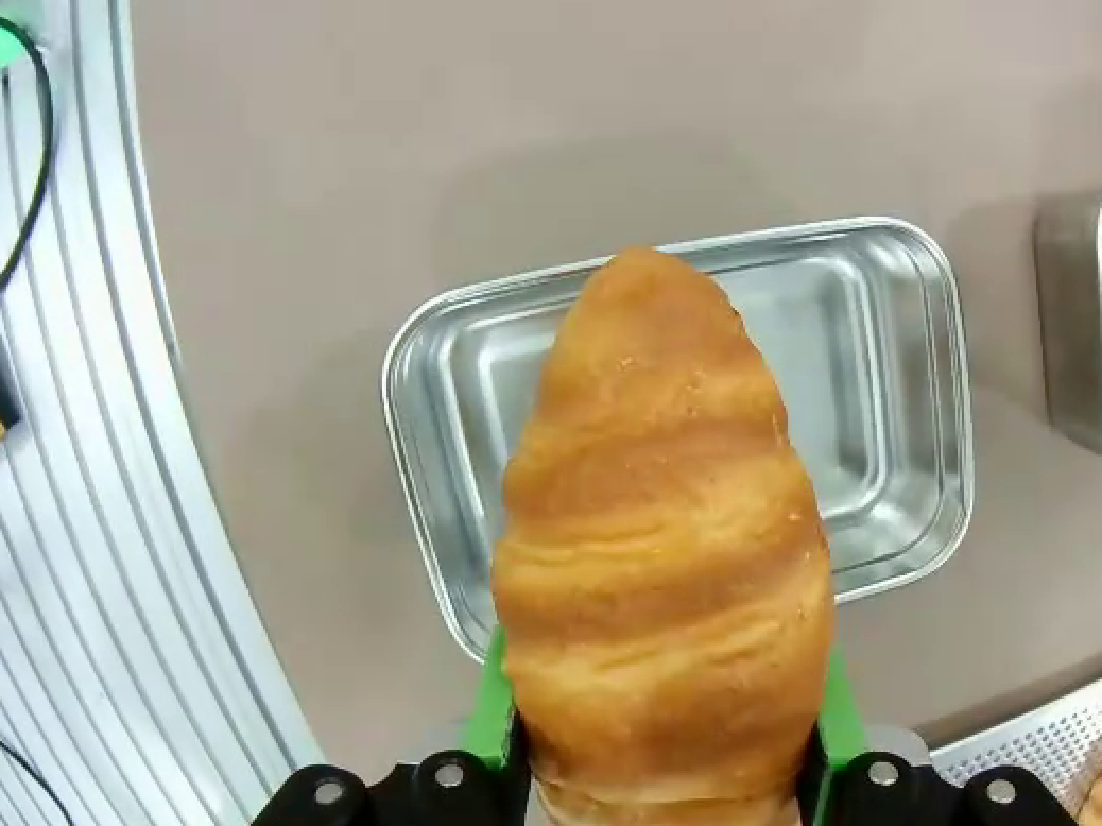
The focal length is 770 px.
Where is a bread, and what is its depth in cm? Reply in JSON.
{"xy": [663, 572], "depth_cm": 10.6}
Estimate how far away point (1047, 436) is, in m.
0.323
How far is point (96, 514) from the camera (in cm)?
39.0
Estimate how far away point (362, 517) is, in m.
0.280
